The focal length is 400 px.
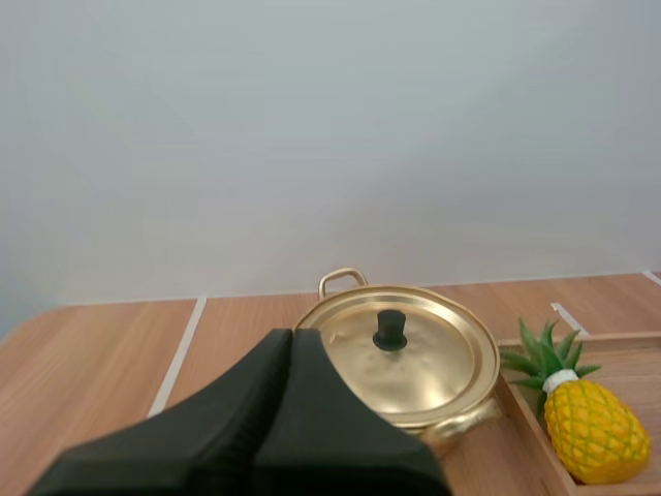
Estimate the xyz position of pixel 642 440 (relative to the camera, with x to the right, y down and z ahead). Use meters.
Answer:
(0.197, 0.128, 0.257)

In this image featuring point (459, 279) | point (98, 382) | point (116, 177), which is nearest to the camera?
point (98, 382)

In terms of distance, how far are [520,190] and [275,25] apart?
34.2 centimetres

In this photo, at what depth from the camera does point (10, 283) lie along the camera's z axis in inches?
20.22

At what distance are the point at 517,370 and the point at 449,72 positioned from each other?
309 mm

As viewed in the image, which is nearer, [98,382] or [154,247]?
[98,382]

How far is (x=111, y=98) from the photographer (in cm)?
42.4

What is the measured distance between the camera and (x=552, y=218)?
1.695 ft

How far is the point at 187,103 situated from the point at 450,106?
289 millimetres

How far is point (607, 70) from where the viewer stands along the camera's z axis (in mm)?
441

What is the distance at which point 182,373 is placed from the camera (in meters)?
0.41

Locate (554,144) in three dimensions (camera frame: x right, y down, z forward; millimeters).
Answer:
(259, -116, 475)

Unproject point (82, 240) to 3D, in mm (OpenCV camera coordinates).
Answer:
(-314, -2, 494)

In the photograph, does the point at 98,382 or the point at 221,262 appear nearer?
the point at 98,382

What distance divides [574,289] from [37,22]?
0.68 metres

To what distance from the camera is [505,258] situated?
21.17 inches

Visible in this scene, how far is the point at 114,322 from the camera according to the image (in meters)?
0.49

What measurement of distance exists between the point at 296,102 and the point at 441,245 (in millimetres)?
253

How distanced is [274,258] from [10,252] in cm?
32.5

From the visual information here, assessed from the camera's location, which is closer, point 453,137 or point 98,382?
point 98,382

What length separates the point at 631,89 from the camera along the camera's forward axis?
45.2 cm

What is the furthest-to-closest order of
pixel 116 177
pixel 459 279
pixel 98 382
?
1. pixel 459 279
2. pixel 116 177
3. pixel 98 382

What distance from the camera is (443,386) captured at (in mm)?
288
